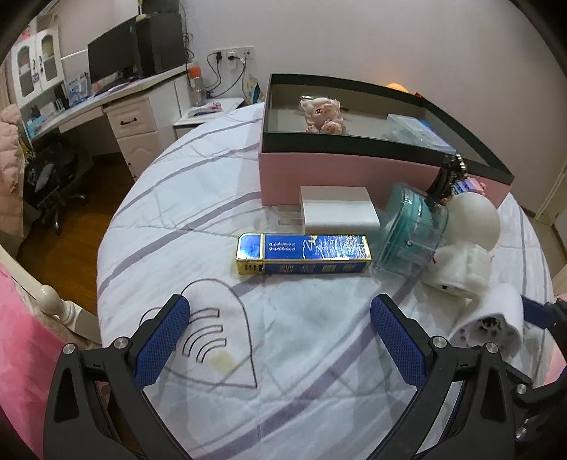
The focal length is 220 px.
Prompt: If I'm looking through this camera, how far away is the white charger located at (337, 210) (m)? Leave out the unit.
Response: 0.133

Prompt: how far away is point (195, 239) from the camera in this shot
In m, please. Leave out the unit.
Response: 0.138

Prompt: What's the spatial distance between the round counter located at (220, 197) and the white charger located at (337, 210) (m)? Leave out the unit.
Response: 0.088

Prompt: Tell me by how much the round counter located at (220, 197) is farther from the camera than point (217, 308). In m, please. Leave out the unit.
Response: 0.055

